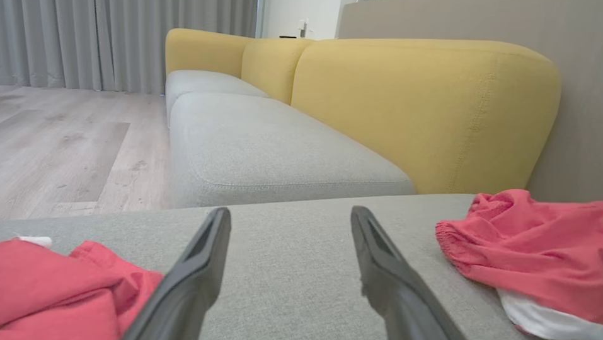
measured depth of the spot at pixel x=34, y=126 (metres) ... 1.763
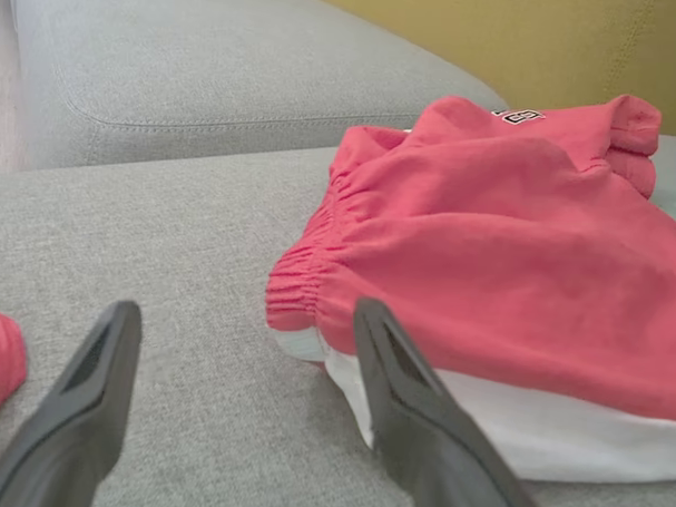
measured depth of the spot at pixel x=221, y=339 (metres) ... 0.192
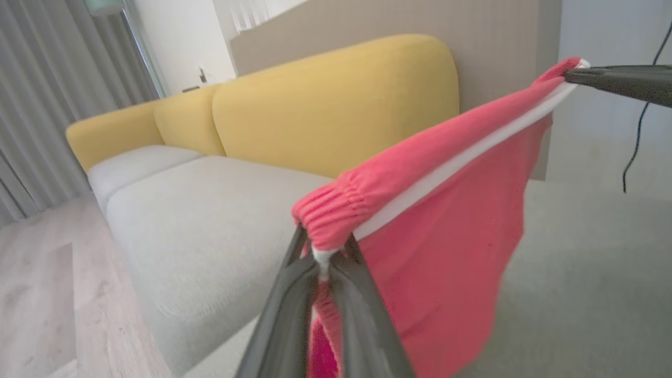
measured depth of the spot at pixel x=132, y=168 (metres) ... 1.524
